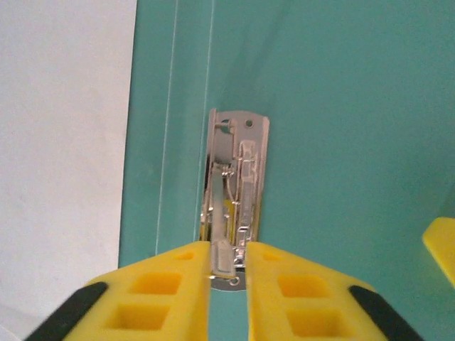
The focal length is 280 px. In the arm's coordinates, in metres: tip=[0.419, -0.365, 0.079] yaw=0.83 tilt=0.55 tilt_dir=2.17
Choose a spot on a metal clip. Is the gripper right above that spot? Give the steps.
Metal clip: pixel (238, 163)
Spot straight below the gripper: (214, 225)
Error right in the picture ≈ 0.012 m
Error up in the picture ≈ 0.034 m
Picture right, in the arm's axes = (cos(yaw), sin(yaw)) = (cos(0.83), sin(0.83)) = (0.675, 0.738)
Picture up, in the arm's axes = (-sin(yaw), cos(yaw)) = (-0.738, 0.675)
Move = error right · picture right + error up · picture up = 0.012 · (0.675, 0.738) + 0.034 · (-0.738, 0.675) = (-0.017, 0.032) m
Target = tip + move = (0.419, -0.365) + (-0.017, 0.032) = (0.402, -0.333) m
Length of the move = √((-0.017)² + 0.032²) = 0.036 m
Lined up (within 0.02 m)? 0.036 ≥ 0.02, so no
